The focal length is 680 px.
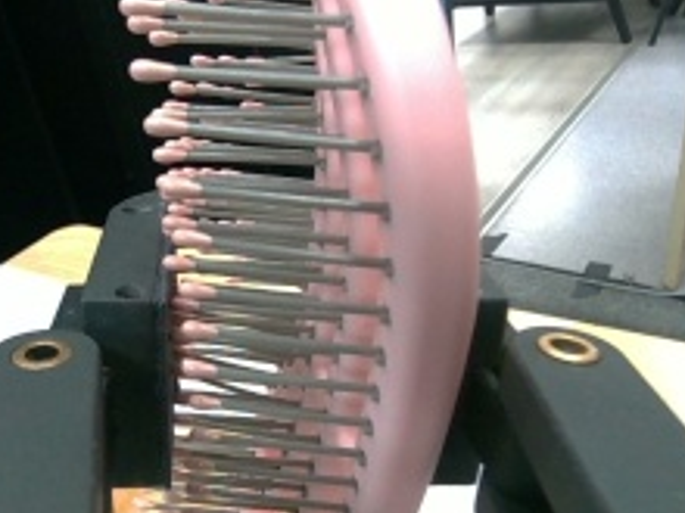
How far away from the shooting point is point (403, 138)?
0.07m

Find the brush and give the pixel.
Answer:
[365,203]

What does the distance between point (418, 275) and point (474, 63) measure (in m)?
3.20

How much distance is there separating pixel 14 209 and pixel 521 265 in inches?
47.08

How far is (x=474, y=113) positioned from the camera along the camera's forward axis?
2611 millimetres

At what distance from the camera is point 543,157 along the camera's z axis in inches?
87.91

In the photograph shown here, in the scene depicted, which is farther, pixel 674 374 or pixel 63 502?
pixel 674 374

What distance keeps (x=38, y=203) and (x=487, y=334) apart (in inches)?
54.49

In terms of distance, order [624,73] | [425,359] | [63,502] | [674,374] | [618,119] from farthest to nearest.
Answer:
[624,73], [618,119], [674,374], [425,359], [63,502]

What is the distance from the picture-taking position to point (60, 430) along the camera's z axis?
2.40 inches

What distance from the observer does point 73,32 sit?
119.0cm

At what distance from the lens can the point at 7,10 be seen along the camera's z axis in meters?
1.18

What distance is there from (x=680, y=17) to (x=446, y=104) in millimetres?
3607

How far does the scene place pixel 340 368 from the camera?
0.09 m

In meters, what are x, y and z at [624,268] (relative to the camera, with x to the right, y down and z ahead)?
(0.630, 0.030, 1.688)

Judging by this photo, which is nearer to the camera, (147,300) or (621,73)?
(147,300)

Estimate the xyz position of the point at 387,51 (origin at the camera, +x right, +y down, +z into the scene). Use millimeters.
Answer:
(4, -21, 70)

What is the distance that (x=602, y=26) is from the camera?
10.855 ft
